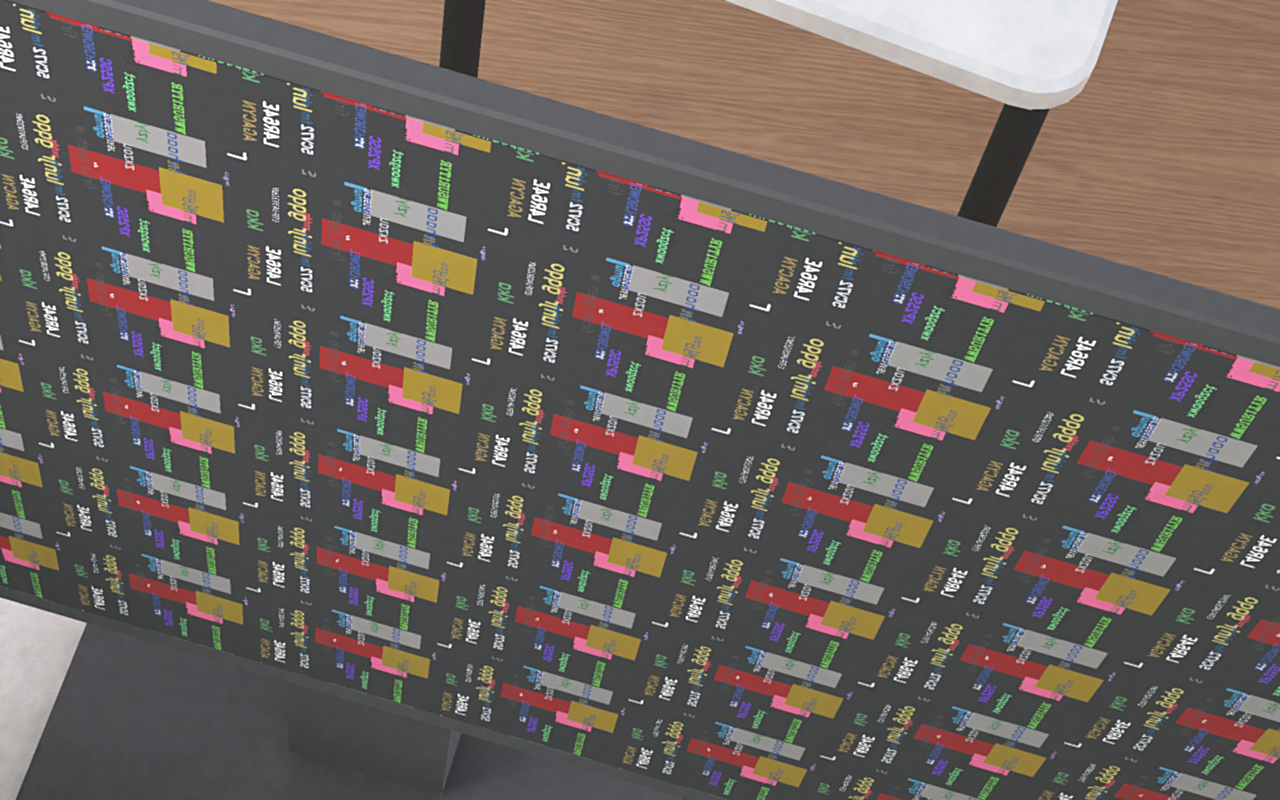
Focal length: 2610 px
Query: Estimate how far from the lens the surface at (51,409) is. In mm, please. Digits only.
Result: 689
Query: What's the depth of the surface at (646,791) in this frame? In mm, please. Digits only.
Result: 910
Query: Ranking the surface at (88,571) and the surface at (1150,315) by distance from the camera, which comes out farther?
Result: surface at (88,571)
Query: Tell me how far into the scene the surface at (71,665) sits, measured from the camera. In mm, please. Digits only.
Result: 908
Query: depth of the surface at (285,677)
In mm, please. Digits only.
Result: 815
